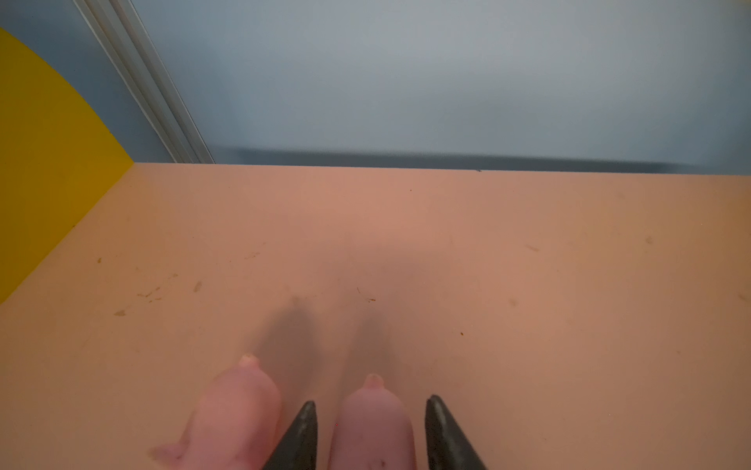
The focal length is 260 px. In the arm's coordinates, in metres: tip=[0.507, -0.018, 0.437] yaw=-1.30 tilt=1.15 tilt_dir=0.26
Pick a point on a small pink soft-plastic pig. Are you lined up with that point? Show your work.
Small pink soft-plastic pig: pixel (228, 438)
Going straight down, the gripper lands at: (370, 415)
Offset right in the image ≈ -0.049 m
Offset up in the image ≈ -0.010 m
Image right, in the arm's axes = (cos(yaw), sin(yaw)) = (cos(-1.30), sin(-1.30)) = (0.267, -0.964)
Image up, in the arm's axes = (-sin(yaw), cos(yaw)) = (0.964, 0.267)
Move = offset right × image right + offset up × image up = -0.049 × (0.267, -0.964) + (-0.010) × (0.964, 0.267) = (-0.023, 0.045) m
Goal = tip + move = (0.507, -0.018) + (-0.023, 0.045) = (0.484, 0.027) m
Length of the move = √((-0.023)² + 0.045²) = 0.051 m
Lined up (within 0.02 m)? 0.051 ≥ 0.02, so no
